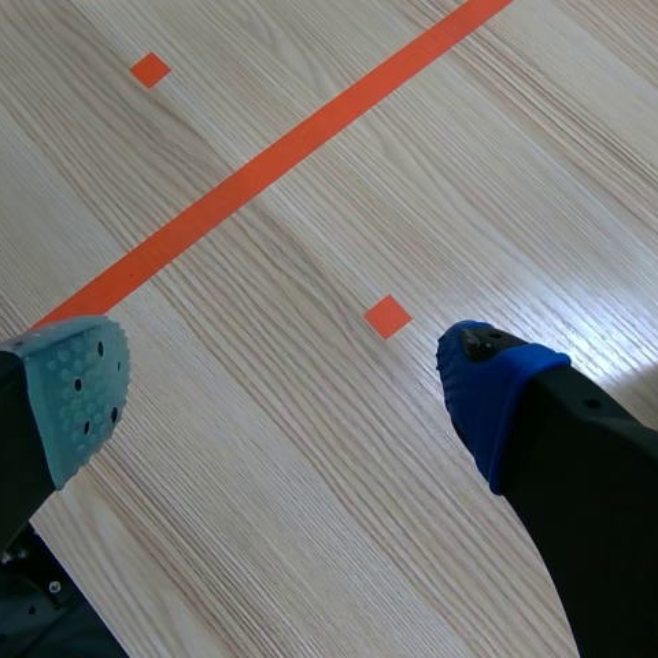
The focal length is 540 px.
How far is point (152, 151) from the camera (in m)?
0.327
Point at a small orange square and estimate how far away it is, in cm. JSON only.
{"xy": [387, 315], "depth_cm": 30.6}
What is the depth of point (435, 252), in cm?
31.6
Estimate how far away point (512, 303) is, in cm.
31.0
